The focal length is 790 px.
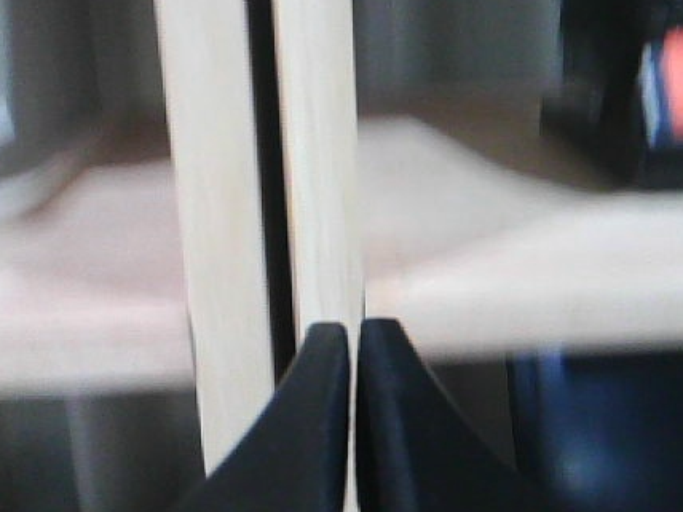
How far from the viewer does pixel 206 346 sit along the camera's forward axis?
20.1 cm

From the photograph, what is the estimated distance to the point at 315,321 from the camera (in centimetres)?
20.5

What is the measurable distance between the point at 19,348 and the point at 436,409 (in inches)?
6.16

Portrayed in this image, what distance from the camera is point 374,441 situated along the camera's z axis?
9.1 centimetres

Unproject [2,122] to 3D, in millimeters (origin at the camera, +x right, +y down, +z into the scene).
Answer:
(-141, -56, 326)

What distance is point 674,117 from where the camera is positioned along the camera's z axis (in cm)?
26.1

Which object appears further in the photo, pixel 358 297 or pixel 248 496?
pixel 358 297

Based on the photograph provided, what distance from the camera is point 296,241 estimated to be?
186 millimetres

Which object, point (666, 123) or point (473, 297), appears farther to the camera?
point (666, 123)

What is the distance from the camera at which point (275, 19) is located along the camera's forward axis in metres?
0.170

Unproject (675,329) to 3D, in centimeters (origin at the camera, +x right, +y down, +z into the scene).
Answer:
(9.2, 2.0, 21.9)

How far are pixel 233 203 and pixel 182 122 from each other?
0.023 meters

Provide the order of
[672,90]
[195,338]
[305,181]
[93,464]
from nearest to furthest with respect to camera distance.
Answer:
[305,181]
[195,338]
[672,90]
[93,464]

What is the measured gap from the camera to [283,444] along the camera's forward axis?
9.0 cm

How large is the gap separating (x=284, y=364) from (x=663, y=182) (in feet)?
0.490

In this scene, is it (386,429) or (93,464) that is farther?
(93,464)

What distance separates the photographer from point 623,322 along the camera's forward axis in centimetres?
21.8

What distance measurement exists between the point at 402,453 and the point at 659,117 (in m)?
0.210

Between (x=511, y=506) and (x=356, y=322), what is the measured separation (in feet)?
0.461

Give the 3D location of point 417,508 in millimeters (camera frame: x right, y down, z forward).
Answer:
(8, 25, 83)

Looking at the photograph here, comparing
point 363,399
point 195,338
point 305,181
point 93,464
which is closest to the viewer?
point 363,399

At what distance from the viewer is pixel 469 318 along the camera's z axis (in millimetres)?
214

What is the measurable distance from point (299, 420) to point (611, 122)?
0.766ft
